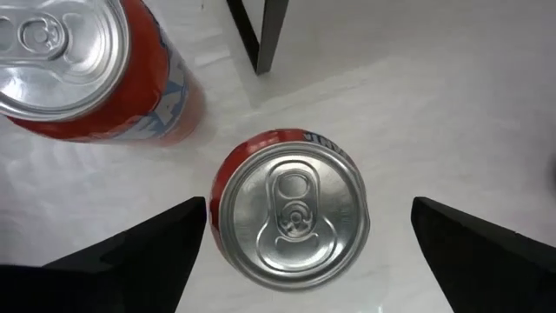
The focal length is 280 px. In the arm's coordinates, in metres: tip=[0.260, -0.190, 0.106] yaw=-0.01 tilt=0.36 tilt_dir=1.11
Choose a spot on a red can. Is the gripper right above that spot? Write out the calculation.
Red can: pixel (293, 209)
Going straight down, the gripper lands at: (306, 208)
Offset right in the picture: about -0.006 m
Offset up in the picture: about 0.001 m
Picture right, in the arm's axes = (cos(yaw), sin(yaw)) = (cos(-0.01), sin(-0.01)) = (1.000, -0.010)
Picture up, in the arm's axes = (-sin(yaw), cos(yaw)) = (0.010, 1.000)
Move = offset right * picture right + offset up * picture up = -0.006 * (1.000, -0.010) + 0.001 * (0.010, 1.000) = (-0.006, 0.001) m
New position = tip + move = (0.260, -0.190) + (-0.006, 0.001) = (0.254, -0.189) m
Length of the move = sqrt((-0.006)^2 + 0.001^2) = 0.006 m
Lined up (within 0.02 m)? 0.006 < 0.02, so yes
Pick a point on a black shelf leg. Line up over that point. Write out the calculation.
Black shelf leg: pixel (265, 37)
Going straight down, the gripper lands at: (306, 208)
Offset right in the picture: about -0.012 m
Offset up in the picture: about 0.082 m
Picture right, in the arm's axes = (cos(yaw), sin(yaw)) = (cos(-0.01), sin(-0.01)) = (1.000, -0.010)
Picture up, in the arm's axes = (-sin(yaw), cos(yaw)) = (0.010, 1.000)
Move = offset right * picture right + offset up * picture up = -0.012 * (1.000, -0.010) + 0.082 * (0.010, 1.000) = (-0.011, 0.082) m
New position = tip + move = (0.260, -0.190) + (-0.011, 0.082) = (0.249, -0.108) m
Length of the move = sqrt((-0.011)^2 + 0.082^2) = 0.083 m
Lined up to begin with (within 0.02 m)? 0.083 >= 0.02, so no
